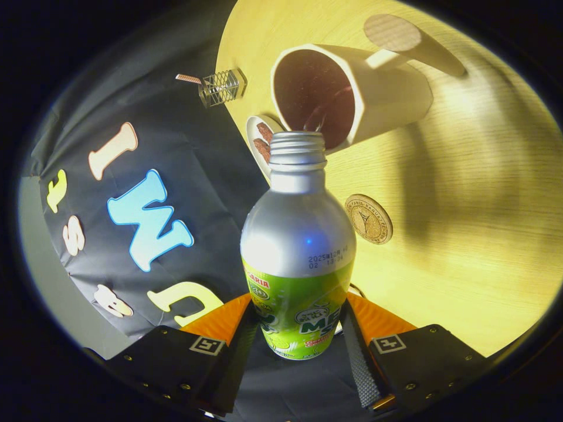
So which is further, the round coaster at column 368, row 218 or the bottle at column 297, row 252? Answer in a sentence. Ranking the round coaster at column 368, row 218 and the bottle at column 297, row 252 by depth, the farther comes out as the round coaster.
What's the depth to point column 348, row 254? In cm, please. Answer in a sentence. Along the camera's viewing axis, point column 348, row 254 is 8.8 cm out.
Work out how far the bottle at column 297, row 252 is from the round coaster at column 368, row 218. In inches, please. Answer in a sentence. distance from the bottle at column 297, row 252 to the round coaster at column 368, row 218 is roughly 8.9 in
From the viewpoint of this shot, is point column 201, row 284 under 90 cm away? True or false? true
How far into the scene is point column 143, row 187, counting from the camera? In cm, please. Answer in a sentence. Point column 143, row 187 lies at roughly 56.8 cm from the camera.
